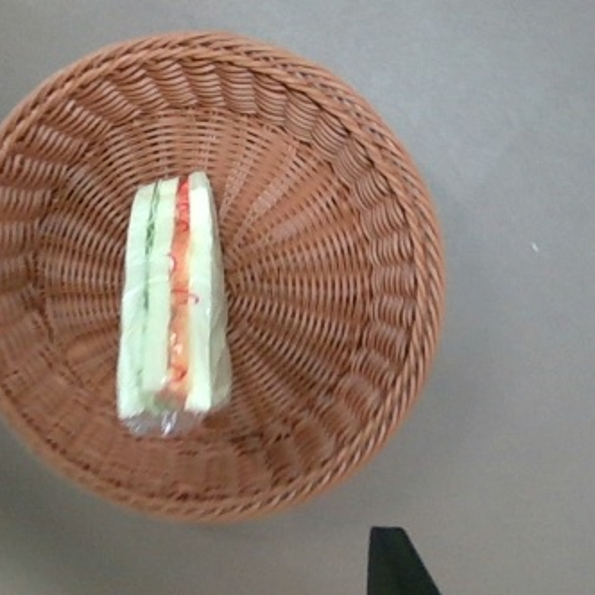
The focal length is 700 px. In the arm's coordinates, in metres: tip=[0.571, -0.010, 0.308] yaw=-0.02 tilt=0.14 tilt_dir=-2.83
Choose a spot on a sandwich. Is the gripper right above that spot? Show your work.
Sandwich: pixel (172, 323)
Where the gripper would land: (259, 301)
Gap right in the image ~ -0.040 m
Gap up in the image ~ 0.003 m
Image right, in the arm's axes = (cos(yaw), sin(yaw)) = (cos(-0.02), sin(-0.02)) = (1.000, -0.020)
Image up, in the arm's axes = (-sin(yaw), cos(yaw)) = (0.020, 1.000)
Move = gap right * image right + gap up * image up = -0.040 * (1.000, -0.020) + 0.003 * (0.020, 1.000) = (-0.040, 0.004) m
Target = tip + move = (0.571, -0.010) + (-0.040, 0.004) = (0.531, -0.006) m
Distance to move = sqrt((-0.040)**2 + 0.004**2) = 0.040 m
Lined up (within 0.02 m)? 0.040 >= 0.02, so no
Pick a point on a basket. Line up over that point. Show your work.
Basket: pixel (361, 215)
Where the gripper would land: (259, 301)
Gap right in the image ~ 0.062 m
Gap up in the image ~ 0.054 m
Image right, in the arm's axes = (cos(yaw), sin(yaw)) = (cos(-0.02), sin(-0.02)) = (1.000, -0.020)
Image up, in the arm's axes = (-sin(yaw), cos(yaw)) = (0.020, 1.000)
Move = gap right * image right + gap up * image up = 0.062 * (1.000, -0.020) + 0.054 * (0.020, 1.000) = (0.063, 0.053) m
Target = tip + move = (0.571, -0.010) + (0.063, 0.053) = (0.634, 0.043) m
Distance to move = sqrt(0.063**2 + 0.053**2) = 0.082 m
Lined up to begin with (within 0.02 m)? 0.082 >= 0.02, so no
